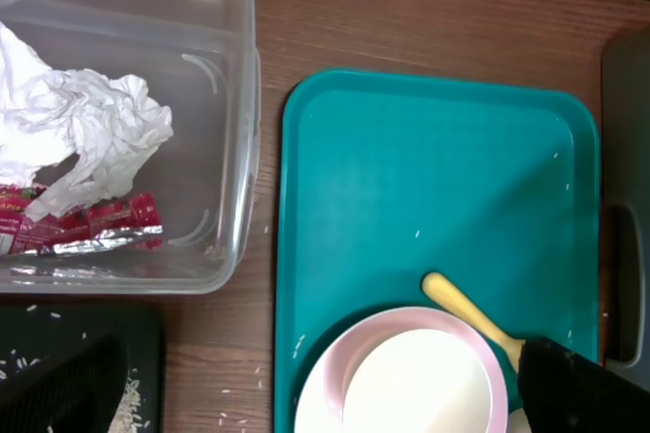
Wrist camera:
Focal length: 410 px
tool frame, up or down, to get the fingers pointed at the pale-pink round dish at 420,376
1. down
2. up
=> 1.
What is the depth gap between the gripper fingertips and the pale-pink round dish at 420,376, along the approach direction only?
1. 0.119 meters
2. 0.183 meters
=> 2.
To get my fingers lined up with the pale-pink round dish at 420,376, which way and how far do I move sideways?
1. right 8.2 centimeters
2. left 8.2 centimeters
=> 1.
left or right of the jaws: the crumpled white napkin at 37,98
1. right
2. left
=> 2.
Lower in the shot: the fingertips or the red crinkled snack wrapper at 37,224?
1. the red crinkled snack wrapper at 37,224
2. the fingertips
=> 2.
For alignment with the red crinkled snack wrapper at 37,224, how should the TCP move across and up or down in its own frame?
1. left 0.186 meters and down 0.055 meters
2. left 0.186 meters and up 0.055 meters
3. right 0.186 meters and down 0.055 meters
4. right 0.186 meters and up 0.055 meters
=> 1.
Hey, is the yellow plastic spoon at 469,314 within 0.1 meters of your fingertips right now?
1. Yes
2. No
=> 2.
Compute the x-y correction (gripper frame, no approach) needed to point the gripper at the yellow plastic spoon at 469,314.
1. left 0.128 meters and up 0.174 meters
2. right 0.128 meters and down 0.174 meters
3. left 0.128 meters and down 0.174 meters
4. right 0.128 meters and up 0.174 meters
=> 2.
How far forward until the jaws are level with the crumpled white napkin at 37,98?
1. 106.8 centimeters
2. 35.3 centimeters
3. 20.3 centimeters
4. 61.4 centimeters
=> 3.
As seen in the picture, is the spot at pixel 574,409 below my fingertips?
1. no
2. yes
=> 2.
